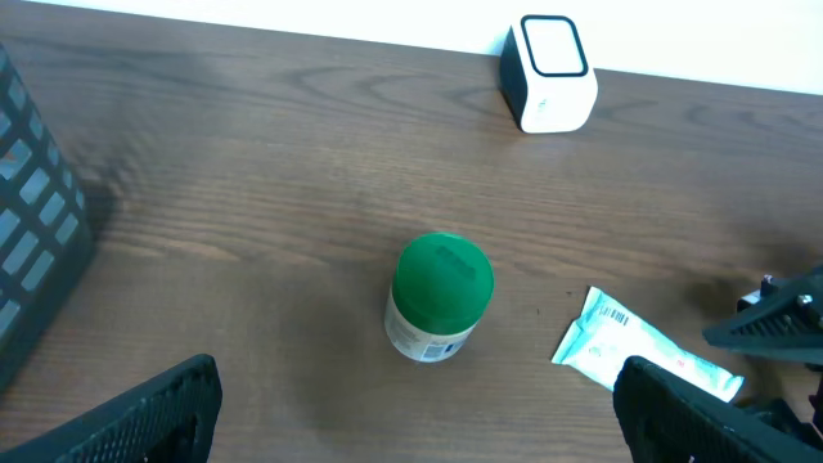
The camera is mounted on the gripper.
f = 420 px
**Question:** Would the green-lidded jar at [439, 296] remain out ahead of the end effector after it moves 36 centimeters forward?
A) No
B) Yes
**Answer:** A

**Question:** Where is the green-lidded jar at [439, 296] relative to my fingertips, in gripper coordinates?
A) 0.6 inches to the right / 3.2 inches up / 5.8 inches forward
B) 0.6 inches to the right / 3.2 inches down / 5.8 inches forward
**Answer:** B

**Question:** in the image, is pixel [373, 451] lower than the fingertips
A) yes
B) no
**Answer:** A

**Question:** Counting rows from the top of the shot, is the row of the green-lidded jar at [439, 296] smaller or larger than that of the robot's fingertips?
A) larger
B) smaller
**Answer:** B

